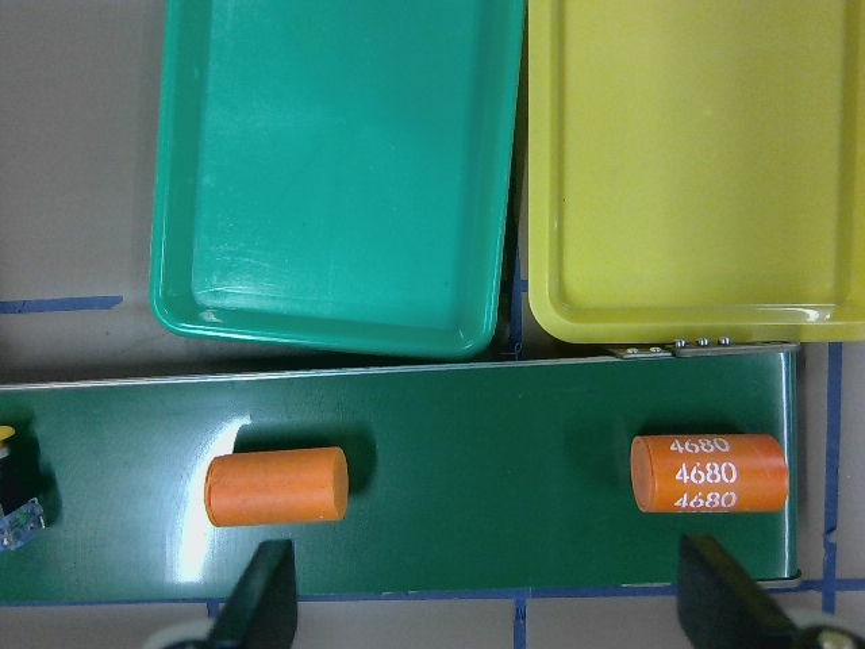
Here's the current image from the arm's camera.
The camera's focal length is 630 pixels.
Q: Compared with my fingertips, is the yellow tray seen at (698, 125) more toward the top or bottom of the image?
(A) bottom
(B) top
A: B
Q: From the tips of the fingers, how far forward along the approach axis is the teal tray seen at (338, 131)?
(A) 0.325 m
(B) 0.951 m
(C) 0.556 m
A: A
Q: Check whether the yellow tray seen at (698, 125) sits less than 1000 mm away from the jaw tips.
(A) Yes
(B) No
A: A
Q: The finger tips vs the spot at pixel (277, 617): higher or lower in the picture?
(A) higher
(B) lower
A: A
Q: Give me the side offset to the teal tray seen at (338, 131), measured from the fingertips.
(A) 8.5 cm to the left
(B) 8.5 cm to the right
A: A
